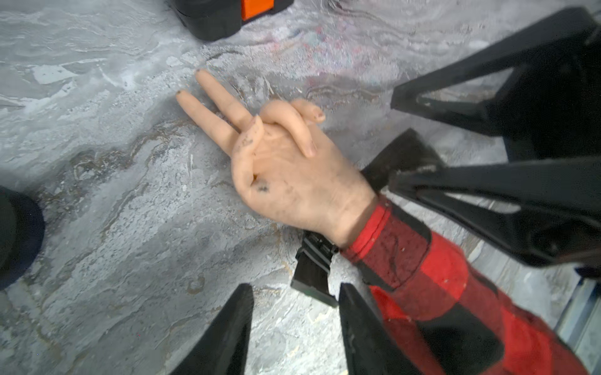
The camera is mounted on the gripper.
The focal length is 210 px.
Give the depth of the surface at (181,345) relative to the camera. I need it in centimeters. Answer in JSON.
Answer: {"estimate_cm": 16.0}
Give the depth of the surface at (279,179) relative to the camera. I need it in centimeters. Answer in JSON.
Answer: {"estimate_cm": 14.7}
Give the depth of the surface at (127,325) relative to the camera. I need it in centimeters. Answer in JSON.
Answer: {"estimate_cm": 15.9}
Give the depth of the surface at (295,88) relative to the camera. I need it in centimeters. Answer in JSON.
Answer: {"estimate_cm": 22.8}
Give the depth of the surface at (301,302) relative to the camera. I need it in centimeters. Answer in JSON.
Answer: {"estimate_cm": 17.7}
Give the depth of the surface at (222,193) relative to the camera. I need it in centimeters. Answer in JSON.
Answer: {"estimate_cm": 19.1}
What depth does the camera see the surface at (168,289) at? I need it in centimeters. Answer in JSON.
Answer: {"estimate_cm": 16.8}
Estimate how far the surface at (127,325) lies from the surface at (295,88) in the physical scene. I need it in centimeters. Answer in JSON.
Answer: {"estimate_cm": 24.3}
